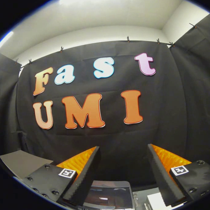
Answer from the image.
**Question:** Going by depth from the camera, is pixel (46, 148) the nearer one relative to the black cloth wall at (200, 115)? Reply YES or NO.
**Answer:** NO

**Question:** depth from camera for pixel (62, 130)
(in inches)
**Answer:** Estimated at 33.3 inches.

**Question:** Estimate depth: pixel (96, 116). (in inches)
**Answer:** The camera is 32.2 inches from pixel (96, 116).

**Question:** the depth at pixel (167, 95)? (in inches)
**Answer:** I'd estimate 31.2 inches.

**Question:** How far does the camera sit from pixel (141, 87)? (in inches)
**Answer:** Roughly 32.9 inches from the viewpoint.

